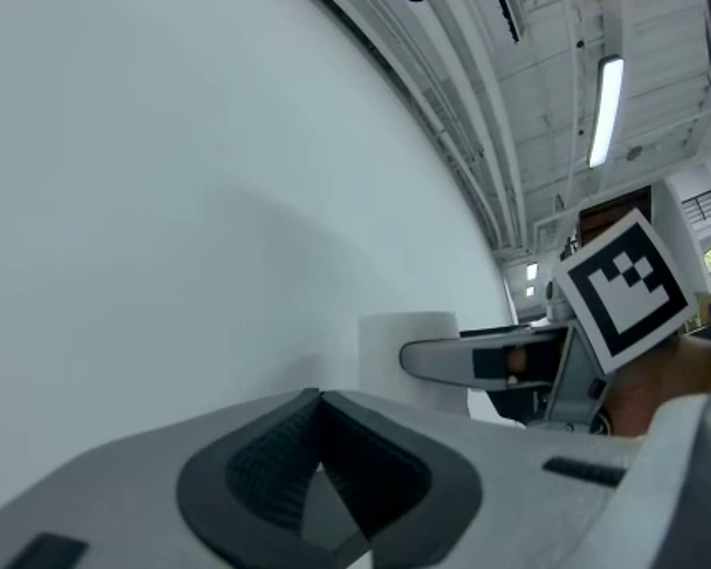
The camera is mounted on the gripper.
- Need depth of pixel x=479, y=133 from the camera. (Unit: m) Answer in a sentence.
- Pixel x=479, y=133 sits 1.47 metres from the camera.
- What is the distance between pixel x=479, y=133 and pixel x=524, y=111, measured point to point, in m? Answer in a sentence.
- The distance of pixel x=479, y=133 from pixel x=524, y=111 is about 0.73 metres.
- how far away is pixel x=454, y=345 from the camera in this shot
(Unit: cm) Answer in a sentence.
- Seen from the camera, pixel x=454, y=345 lies at a depth of 18 centimetres.
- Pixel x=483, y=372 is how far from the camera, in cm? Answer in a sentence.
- The estimated depth of pixel x=483, y=372 from the camera is 16 centimetres.
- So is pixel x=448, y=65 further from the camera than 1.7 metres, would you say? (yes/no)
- no
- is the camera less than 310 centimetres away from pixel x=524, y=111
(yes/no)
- yes
